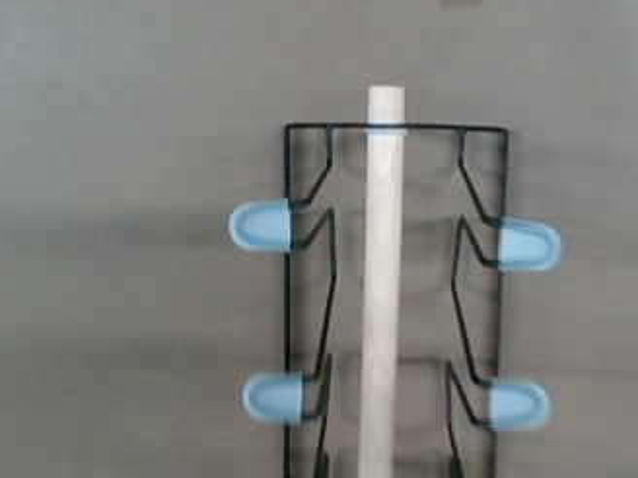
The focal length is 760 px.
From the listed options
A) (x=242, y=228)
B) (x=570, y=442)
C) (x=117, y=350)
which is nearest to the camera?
(x=242, y=228)

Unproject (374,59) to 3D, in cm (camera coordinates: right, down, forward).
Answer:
(3.3, -10.5, 43.8)

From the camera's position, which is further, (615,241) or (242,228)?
(615,241)

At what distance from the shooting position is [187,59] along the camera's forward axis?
452 mm

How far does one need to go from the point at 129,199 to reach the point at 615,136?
29.3cm

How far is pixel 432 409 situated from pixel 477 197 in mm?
135

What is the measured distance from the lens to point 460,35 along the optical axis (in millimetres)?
429

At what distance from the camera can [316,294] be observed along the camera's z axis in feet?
1.521

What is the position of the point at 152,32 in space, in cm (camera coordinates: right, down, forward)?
(-9.6, -12.1, 45.3)

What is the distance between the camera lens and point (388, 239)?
0.933 feet

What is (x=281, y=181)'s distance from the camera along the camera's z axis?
1.497ft

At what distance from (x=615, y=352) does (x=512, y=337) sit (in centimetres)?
6.4

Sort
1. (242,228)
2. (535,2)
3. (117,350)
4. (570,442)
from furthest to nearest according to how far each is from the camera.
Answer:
(117,350)
(570,442)
(535,2)
(242,228)

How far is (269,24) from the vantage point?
17.44 inches

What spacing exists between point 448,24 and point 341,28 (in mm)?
62

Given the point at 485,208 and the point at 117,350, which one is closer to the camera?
the point at 485,208

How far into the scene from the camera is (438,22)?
430 mm

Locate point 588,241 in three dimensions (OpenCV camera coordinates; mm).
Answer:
(161, 2, 437)

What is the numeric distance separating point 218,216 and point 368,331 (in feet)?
0.647

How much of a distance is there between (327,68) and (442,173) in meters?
0.091

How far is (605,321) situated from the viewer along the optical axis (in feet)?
1.453

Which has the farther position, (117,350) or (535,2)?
(117,350)

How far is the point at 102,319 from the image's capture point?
0.484 m
